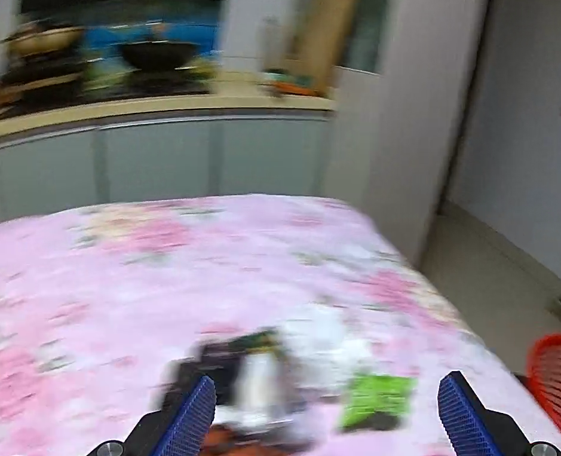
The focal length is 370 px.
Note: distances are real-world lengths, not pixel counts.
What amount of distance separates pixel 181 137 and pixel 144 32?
0.683m

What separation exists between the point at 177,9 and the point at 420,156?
1169mm

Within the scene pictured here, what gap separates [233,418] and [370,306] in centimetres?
21.3

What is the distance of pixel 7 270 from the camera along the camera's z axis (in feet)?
1.216

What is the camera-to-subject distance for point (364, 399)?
24.9 centimetres

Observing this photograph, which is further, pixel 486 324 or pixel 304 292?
pixel 486 324

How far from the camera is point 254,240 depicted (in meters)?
0.485

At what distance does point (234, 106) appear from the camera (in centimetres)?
110.7

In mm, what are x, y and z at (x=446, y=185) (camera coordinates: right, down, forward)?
(1178, -336, 2460)

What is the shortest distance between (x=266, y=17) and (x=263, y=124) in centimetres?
71.2

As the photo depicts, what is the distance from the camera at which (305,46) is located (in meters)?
1.295

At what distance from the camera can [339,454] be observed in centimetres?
22.8

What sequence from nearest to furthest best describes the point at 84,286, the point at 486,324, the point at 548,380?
the point at 84,286, the point at 548,380, the point at 486,324

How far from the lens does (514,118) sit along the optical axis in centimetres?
189.6

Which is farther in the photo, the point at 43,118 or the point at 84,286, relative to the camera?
the point at 43,118

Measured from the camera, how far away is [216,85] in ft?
4.310

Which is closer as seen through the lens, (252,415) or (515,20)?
(252,415)

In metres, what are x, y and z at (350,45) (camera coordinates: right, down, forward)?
(0.212, -0.610, 1.100)

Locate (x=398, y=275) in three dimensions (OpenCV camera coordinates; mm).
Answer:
(148, 58, 445)

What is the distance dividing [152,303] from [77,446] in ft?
0.565

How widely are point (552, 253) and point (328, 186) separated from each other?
150.7 centimetres

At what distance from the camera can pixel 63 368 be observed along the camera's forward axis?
270 mm

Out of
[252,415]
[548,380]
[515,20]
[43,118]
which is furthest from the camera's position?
[515,20]
